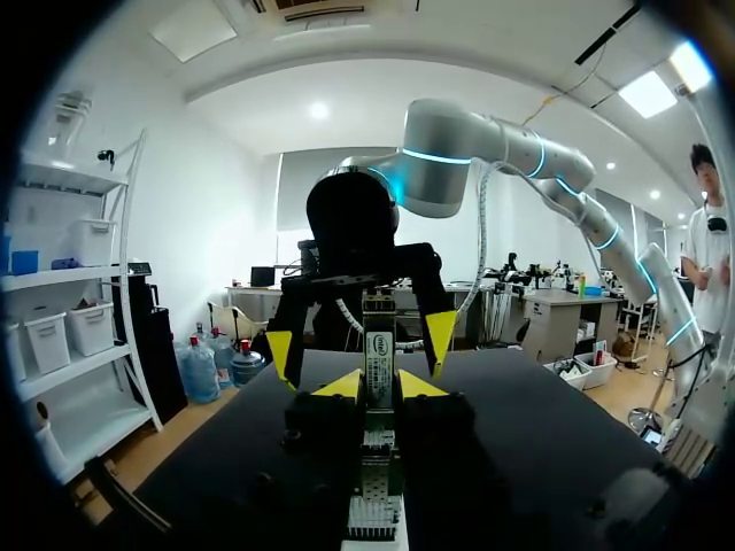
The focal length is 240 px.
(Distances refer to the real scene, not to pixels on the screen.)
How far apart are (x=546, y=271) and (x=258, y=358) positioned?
2.458 meters

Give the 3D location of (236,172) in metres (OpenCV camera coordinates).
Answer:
(-1.753, -1.323, 2.370)

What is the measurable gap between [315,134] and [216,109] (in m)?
1.276

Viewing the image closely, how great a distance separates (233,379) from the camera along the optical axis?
4.579ft

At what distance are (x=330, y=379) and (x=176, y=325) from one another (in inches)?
78.89

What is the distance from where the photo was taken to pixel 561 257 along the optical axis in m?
2.652

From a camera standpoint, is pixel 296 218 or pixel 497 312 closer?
pixel 497 312

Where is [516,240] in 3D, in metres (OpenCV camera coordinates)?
(1.808, -0.530, 2.795)

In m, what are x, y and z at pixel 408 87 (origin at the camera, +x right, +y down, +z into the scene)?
(0.253, -1.678, 1.598)

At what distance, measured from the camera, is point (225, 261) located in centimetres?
236.2

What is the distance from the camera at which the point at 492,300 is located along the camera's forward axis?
7.982ft

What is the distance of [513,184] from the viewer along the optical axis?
2.753 meters

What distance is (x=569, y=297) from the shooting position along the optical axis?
1708mm

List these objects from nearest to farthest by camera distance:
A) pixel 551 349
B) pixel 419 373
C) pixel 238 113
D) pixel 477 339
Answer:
pixel 419 373 → pixel 551 349 → pixel 238 113 → pixel 477 339

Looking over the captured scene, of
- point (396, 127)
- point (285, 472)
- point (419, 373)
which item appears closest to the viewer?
point (285, 472)

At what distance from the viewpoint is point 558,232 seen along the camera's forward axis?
270.6 centimetres

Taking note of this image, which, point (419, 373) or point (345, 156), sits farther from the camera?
point (345, 156)

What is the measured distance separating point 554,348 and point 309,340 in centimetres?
273.1

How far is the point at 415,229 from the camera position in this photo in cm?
294.1

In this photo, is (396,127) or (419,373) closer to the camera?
(419,373)

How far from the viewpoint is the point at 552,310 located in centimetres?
152.0

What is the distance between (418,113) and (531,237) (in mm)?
3252

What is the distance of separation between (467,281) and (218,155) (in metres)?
3.298
